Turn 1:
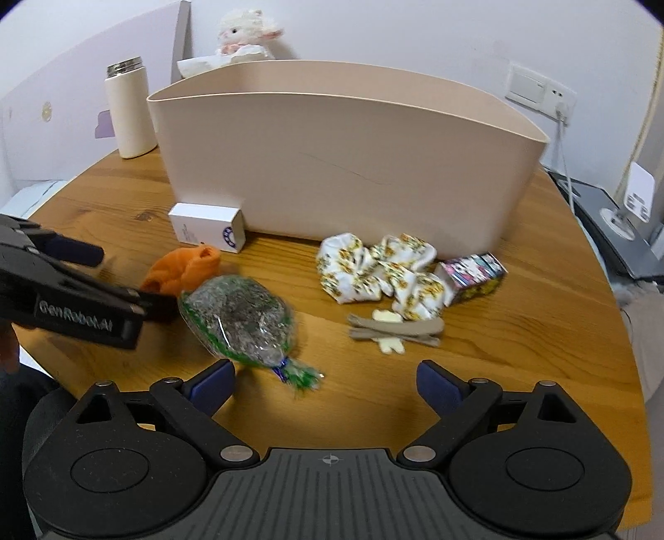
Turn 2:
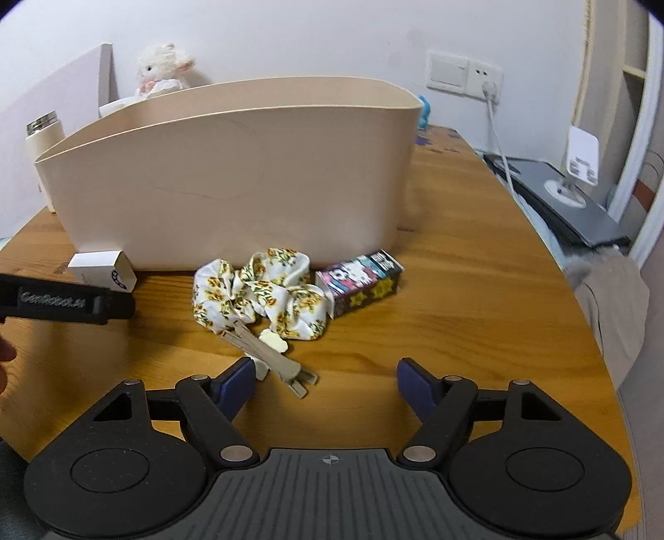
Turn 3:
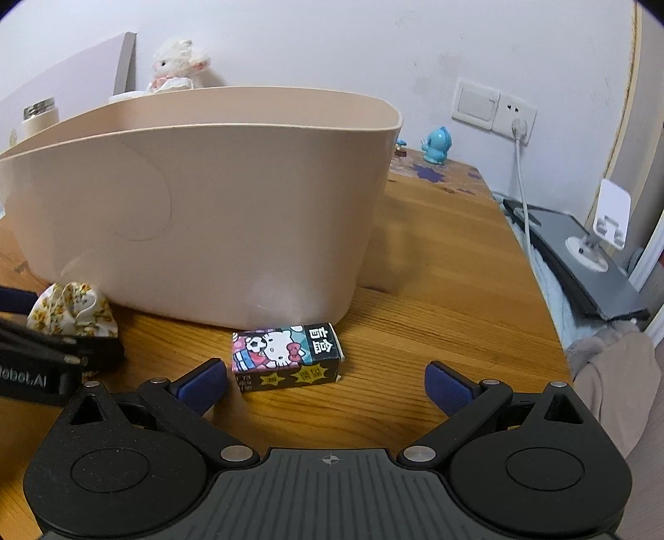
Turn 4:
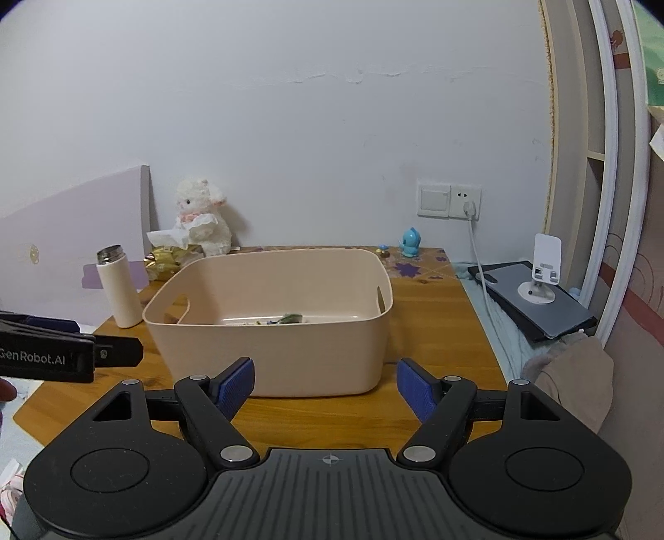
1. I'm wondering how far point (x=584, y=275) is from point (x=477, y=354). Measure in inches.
26.1 inches.
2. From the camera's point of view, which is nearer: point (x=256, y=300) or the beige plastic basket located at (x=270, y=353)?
The beige plastic basket located at (x=270, y=353).
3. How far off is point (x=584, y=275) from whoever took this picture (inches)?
28.6 inches.
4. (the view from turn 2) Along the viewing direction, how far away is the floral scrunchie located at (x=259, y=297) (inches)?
6.9 inches.
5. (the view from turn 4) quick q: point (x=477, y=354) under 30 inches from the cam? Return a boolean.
True
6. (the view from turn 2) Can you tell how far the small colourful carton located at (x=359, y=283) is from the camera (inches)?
7.2 inches.
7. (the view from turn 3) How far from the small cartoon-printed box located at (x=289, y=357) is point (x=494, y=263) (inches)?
9.0 inches.
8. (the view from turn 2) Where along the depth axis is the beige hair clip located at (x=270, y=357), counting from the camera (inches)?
6.3 inches.
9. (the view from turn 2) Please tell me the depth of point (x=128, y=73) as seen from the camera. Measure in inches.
20.5 inches.
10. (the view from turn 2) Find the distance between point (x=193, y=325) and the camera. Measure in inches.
7.3 inches.
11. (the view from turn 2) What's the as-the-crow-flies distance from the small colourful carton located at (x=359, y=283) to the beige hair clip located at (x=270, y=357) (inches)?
2.6 inches.
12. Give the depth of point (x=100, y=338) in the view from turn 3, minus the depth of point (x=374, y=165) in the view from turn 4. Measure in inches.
-23.7 inches.
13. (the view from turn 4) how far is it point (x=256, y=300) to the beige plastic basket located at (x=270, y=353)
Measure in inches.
8.3 inches.
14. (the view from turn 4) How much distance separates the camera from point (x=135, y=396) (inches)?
2.9 inches.
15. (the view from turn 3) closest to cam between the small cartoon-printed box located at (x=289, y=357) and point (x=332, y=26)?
The small cartoon-printed box located at (x=289, y=357).
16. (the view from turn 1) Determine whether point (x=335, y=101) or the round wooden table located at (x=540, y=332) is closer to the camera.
Point (x=335, y=101).
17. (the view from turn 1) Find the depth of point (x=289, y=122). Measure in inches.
6.1 inches.
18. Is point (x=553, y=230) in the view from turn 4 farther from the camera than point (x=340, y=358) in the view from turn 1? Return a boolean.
True
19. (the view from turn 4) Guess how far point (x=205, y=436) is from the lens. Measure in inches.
2.5 inches.
